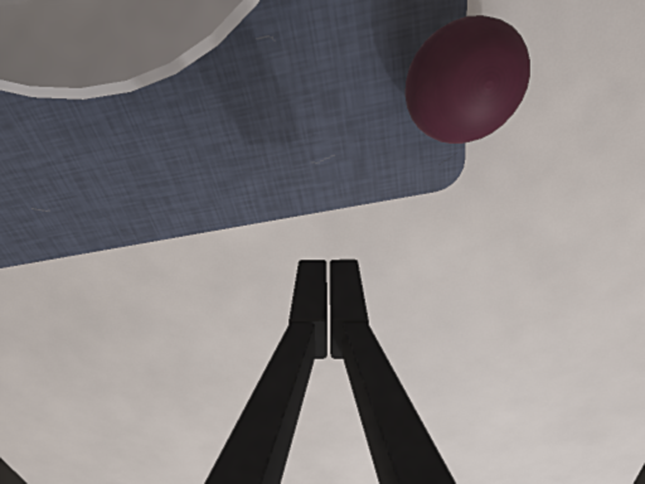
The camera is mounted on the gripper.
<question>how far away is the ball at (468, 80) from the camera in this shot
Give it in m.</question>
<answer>0.093</answer>
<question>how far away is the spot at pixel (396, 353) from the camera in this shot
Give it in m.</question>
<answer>0.197</answer>
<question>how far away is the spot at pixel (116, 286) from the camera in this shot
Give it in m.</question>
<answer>0.177</answer>
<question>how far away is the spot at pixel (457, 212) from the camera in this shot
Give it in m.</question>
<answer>0.154</answer>
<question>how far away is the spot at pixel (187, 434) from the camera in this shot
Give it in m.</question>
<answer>0.238</answer>
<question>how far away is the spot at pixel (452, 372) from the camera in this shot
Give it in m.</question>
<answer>0.204</answer>
